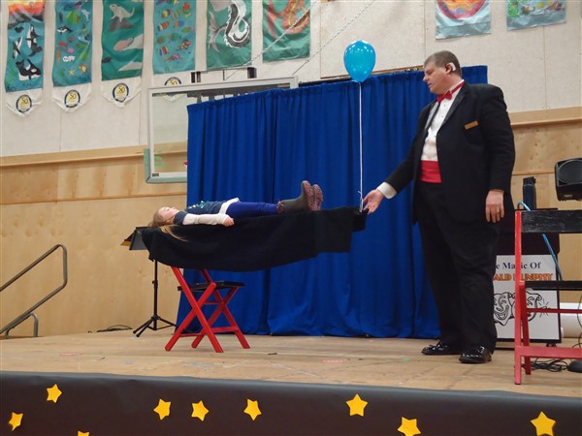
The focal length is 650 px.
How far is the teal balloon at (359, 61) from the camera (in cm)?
517.2
